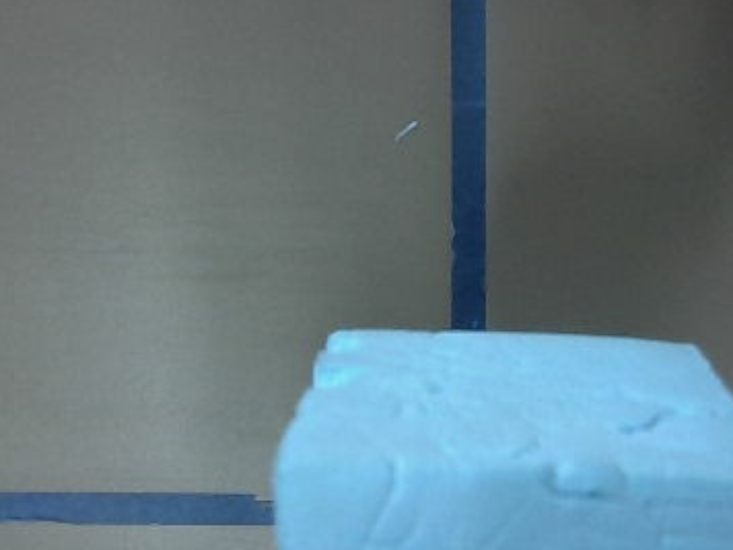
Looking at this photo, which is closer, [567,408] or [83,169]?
[567,408]

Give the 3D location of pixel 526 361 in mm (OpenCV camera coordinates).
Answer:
(23, 12, 134)

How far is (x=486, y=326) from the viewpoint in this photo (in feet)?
0.914

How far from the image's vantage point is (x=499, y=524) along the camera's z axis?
0.103 m

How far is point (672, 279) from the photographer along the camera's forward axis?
0.272 metres

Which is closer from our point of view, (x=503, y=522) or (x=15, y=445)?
(x=503, y=522)

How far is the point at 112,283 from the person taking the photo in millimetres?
286

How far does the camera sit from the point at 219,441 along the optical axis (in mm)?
291

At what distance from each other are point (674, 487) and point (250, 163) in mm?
196

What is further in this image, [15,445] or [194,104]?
[15,445]

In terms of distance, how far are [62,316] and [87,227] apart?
1.09 inches

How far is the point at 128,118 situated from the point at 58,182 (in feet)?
0.092

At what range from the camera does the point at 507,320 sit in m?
0.278

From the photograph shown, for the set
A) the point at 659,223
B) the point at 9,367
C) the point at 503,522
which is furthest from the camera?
the point at 9,367

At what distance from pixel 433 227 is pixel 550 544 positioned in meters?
0.178

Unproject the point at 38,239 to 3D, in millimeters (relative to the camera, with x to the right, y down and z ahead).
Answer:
(-96, -10, 286)

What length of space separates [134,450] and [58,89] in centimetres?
10.8

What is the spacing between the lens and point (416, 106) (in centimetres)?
27.1

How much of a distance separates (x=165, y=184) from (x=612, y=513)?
204 millimetres

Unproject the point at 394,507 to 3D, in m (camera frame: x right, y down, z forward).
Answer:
(0.003, 0.025, 0.103)

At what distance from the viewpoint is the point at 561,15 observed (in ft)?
0.863

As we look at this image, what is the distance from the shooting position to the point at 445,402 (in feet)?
0.388

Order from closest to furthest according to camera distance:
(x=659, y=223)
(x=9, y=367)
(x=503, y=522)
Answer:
(x=503, y=522)
(x=659, y=223)
(x=9, y=367)
